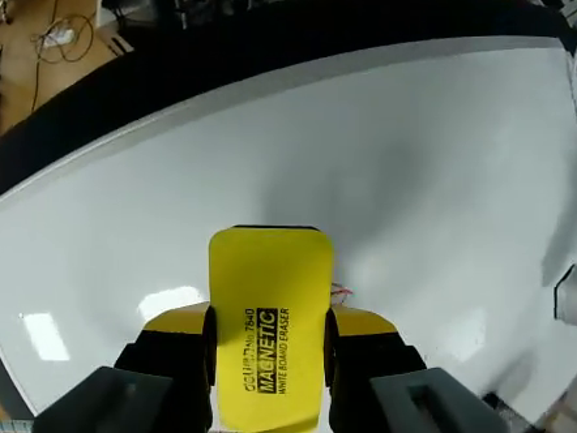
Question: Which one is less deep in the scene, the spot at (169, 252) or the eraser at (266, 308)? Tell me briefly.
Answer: The eraser at (266, 308), I think.

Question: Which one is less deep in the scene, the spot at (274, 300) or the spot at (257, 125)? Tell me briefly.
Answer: The spot at (274, 300), I think.

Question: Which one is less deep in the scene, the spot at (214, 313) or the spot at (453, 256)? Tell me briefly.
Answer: The spot at (214, 313), I think.

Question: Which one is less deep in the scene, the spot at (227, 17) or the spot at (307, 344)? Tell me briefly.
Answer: The spot at (307, 344), I think.

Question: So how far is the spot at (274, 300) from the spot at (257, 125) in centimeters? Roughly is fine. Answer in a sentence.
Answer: They're about 11 cm apart.

